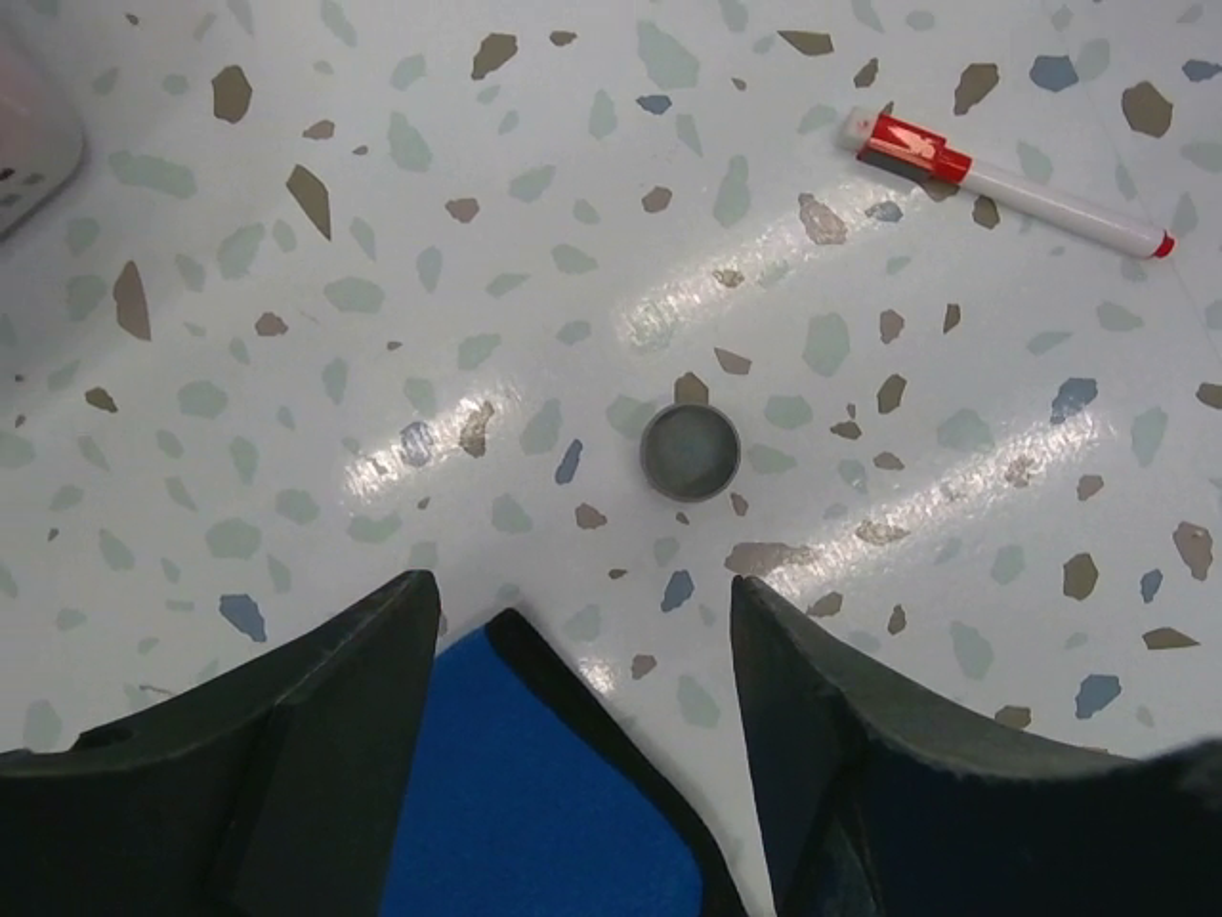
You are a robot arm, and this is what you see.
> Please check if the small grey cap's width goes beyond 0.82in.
Yes.
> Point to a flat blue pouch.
(535,803)
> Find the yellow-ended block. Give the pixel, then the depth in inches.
No yellow-ended block visible.
